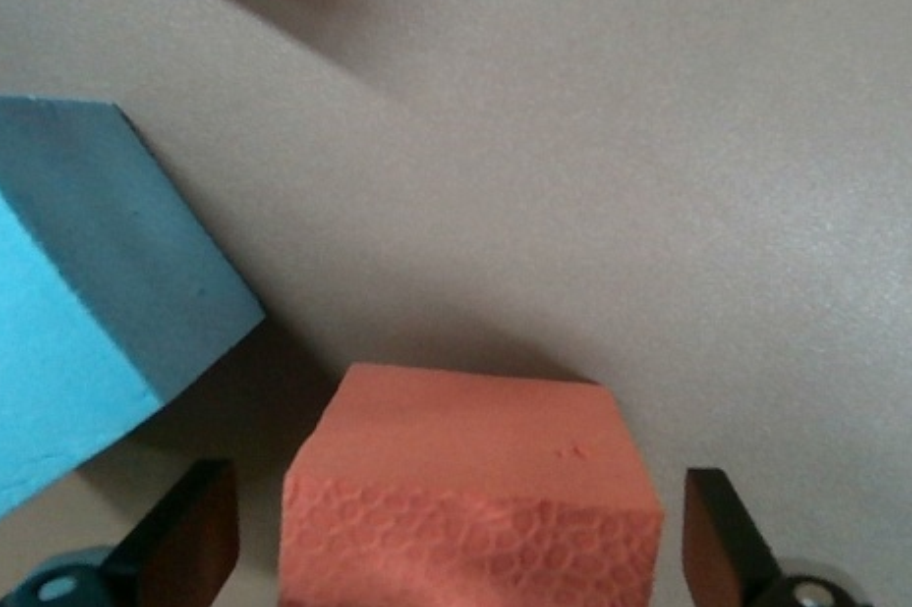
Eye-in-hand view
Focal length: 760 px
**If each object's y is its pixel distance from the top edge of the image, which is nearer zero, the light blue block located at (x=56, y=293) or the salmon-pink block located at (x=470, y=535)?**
The light blue block

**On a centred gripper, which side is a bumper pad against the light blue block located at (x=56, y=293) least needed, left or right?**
Right

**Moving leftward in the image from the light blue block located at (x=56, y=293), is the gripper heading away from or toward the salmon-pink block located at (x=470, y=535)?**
Away from

